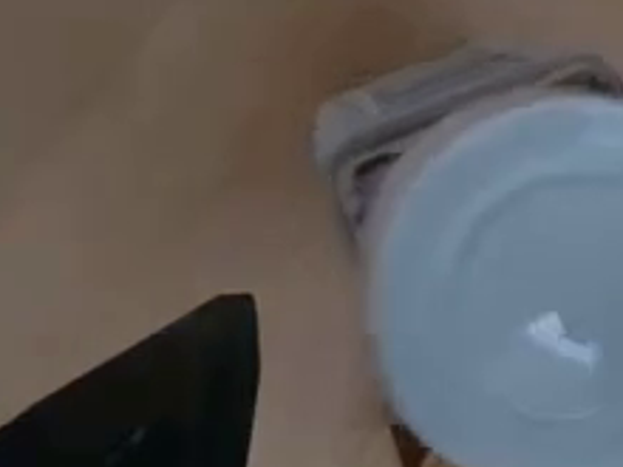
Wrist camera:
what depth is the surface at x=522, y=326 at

10 cm

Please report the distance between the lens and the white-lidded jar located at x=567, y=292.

10 cm

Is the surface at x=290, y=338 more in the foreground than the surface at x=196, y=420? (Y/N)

N

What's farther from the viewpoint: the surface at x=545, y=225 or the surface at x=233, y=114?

The surface at x=233, y=114

